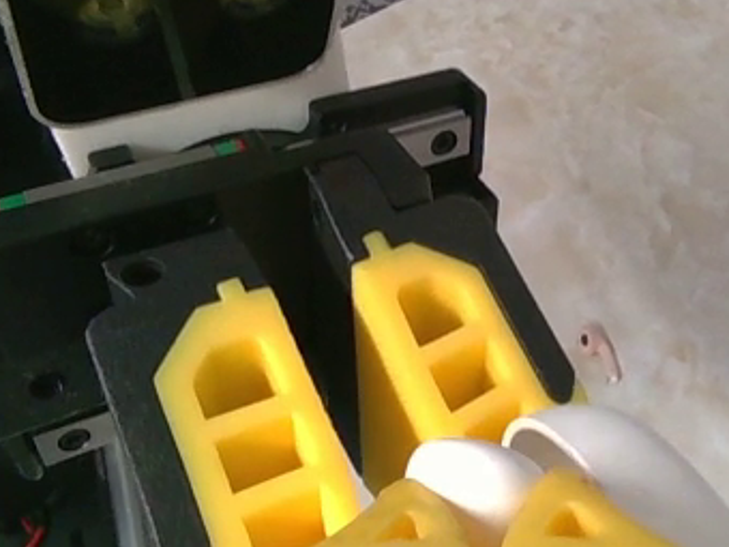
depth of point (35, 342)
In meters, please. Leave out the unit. 0.146
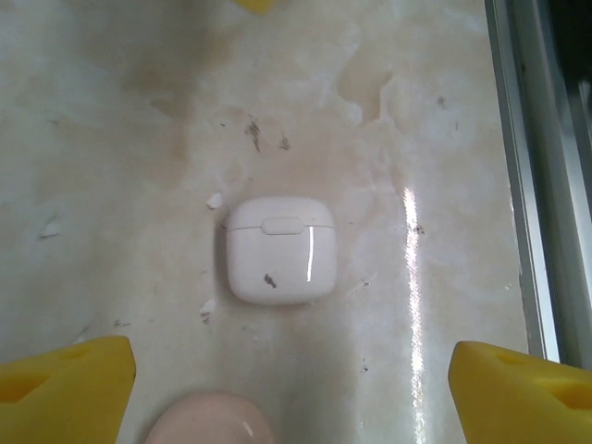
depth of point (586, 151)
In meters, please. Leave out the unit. 0.189
